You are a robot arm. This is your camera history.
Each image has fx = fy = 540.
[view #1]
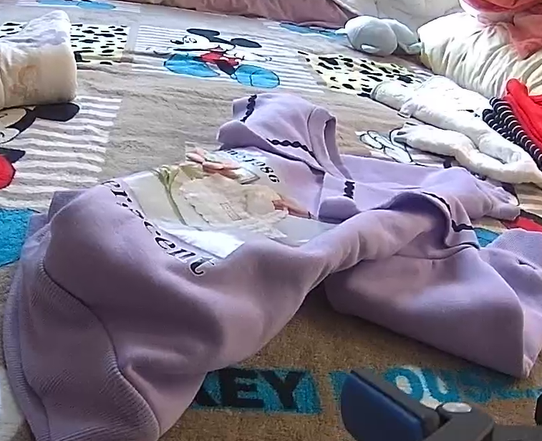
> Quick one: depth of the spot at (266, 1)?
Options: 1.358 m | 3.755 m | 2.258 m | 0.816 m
1.358 m
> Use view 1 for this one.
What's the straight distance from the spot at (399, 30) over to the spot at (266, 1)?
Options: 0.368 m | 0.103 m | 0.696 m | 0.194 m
0.368 m
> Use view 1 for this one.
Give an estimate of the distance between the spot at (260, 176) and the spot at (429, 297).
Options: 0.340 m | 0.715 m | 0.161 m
0.161 m
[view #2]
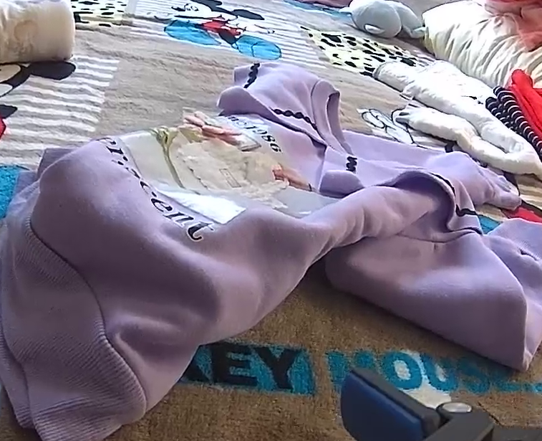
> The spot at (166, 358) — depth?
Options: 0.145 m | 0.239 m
0.239 m
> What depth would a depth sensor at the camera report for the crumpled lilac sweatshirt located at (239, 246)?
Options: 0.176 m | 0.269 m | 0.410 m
0.269 m
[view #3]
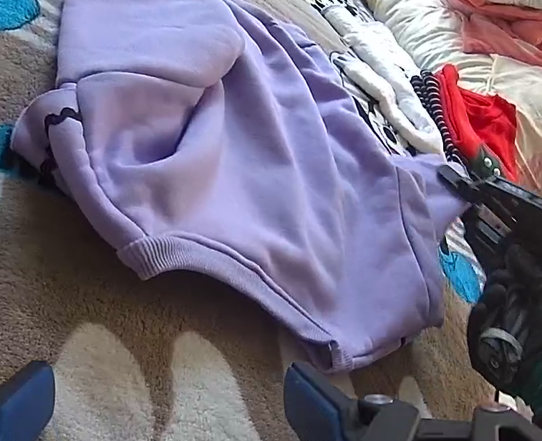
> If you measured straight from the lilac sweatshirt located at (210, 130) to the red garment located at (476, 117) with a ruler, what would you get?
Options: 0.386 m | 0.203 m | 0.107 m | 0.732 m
0.732 m
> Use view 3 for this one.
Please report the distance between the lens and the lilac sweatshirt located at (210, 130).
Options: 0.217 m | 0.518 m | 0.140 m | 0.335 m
0.335 m
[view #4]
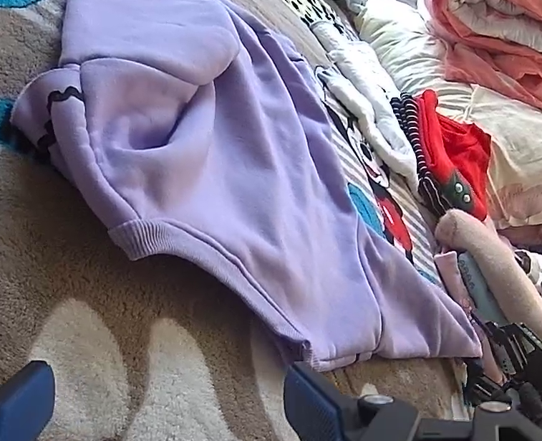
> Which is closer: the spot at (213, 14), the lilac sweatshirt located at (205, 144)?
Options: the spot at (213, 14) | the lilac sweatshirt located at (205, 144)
the lilac sweatshirt located at (205, 144)
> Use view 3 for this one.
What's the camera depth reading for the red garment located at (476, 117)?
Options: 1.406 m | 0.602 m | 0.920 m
0.920 m
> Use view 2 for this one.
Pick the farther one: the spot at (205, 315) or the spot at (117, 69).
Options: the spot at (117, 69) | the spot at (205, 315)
the spot at (117, 69)
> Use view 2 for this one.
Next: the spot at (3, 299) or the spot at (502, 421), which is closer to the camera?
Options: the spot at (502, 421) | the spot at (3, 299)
the spot at (3, 299)
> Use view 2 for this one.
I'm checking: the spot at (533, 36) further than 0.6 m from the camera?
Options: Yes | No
Yes
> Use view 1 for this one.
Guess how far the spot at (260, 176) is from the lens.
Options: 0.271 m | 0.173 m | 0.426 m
0.426 m
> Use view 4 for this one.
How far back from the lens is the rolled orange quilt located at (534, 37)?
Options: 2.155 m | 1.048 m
1.048 m
